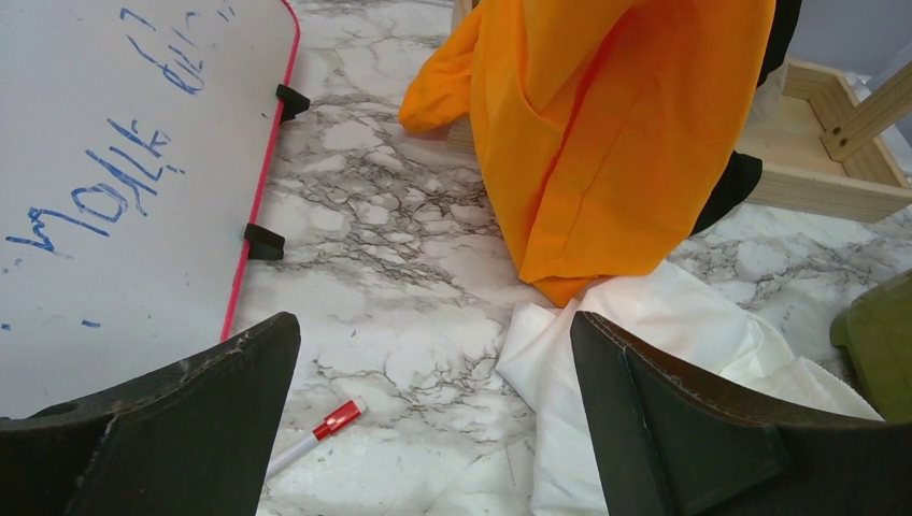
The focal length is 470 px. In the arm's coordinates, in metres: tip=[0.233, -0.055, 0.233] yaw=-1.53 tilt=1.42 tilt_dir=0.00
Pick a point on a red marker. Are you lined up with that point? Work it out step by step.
Red marker: pixel (353, 409)
Going straight down, the gripper lands at: (380, 447)
Offset right in the image ≈ -0.022 m
Offset up in the image ≈ 0.024 m
Image right, in the arm's axes = (cos(yaw), sin(yaw)) = (cos(-1.53), sin(-1.53)) = (0.041, -0.999)
Image up, in the arm's axes = (-sin(yaw), cos(yaw)) = (0.999, 0.041)
Move = offset right · image right + offset up · image up = -0.022 · (0.041, -0.999) + 0.024 · (0.999, 0.041) = (0.023, 0.023) m
New position = tip + move = (0.233, -0.055) + (0.023, 0.023) = (0.256, -0.032) m
Distance to move = √(0.023² + 0.023²) = 0.033 m
Lined up (within 0.02 m)? 0.033 ≥ 0.02, so no
